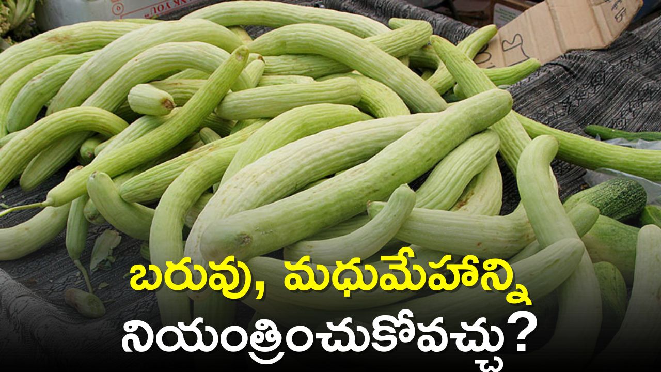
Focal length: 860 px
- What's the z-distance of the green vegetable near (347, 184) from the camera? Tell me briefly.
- Roughly 90.2 centimeters.
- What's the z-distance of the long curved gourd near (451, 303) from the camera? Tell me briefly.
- Roughly 83.7 centimeters.
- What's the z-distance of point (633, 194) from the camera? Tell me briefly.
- Roughly 106.2 centimeters.
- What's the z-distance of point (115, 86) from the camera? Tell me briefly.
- Roughly 116.3 centimeters.
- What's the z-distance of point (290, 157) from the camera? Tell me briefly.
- Roughly 93.7 centimeters.
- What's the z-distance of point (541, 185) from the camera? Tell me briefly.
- Roughly 91.2 centimeters.
